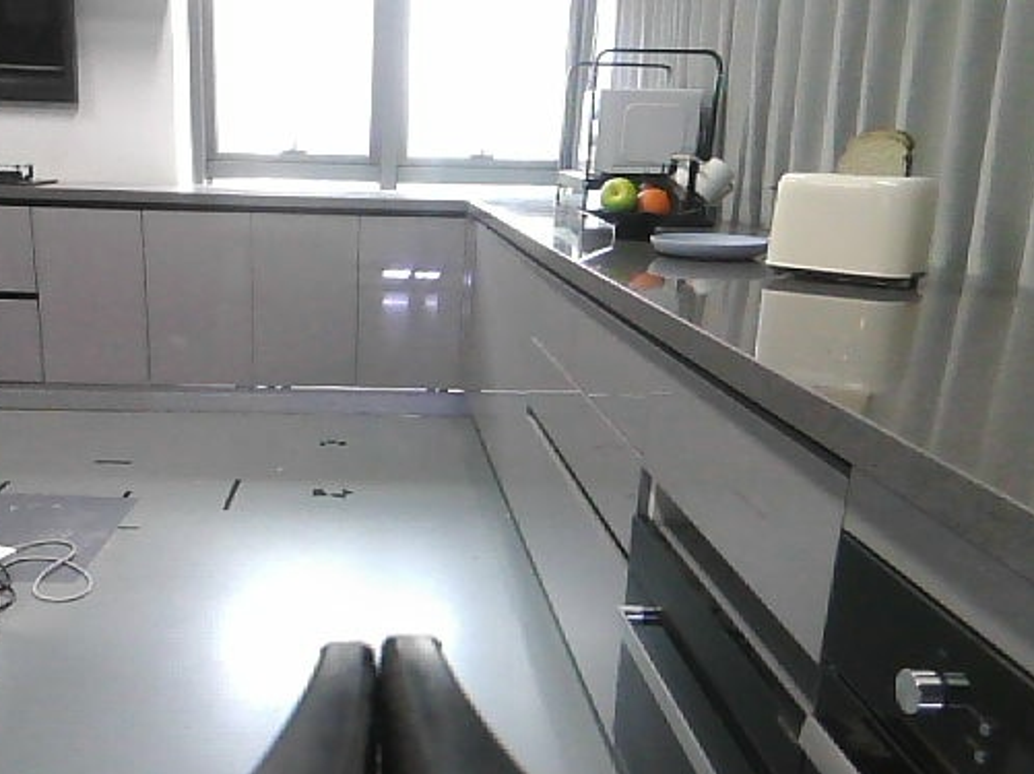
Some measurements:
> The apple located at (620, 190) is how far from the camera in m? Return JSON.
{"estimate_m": 2.20}
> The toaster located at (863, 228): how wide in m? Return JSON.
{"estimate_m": 0.15}
